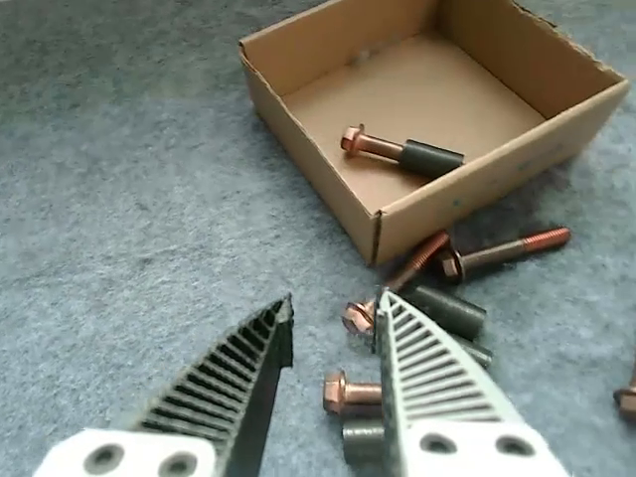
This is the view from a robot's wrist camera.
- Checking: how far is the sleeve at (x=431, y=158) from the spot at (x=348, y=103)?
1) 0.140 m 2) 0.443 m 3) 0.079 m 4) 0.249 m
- 3
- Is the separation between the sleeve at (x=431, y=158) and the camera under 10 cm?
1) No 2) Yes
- 1
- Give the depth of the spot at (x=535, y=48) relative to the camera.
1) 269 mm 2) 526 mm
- 1
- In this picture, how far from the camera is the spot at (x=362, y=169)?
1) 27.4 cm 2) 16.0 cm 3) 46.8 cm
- 1
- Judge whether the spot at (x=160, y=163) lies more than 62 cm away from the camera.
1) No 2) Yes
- 1
